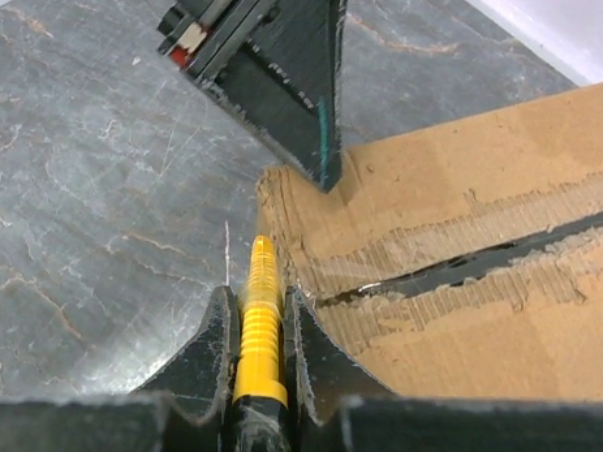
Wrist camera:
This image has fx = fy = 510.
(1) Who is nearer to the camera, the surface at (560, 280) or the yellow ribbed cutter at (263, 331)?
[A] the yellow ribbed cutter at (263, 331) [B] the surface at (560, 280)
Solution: A
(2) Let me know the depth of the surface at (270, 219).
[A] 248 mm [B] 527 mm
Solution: A
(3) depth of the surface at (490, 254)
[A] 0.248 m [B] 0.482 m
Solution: A
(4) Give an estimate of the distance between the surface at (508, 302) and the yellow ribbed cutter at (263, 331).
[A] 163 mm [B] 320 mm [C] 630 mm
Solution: A
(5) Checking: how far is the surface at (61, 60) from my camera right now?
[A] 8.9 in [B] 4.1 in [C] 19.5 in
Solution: C
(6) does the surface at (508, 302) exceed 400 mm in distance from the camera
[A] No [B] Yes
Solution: A
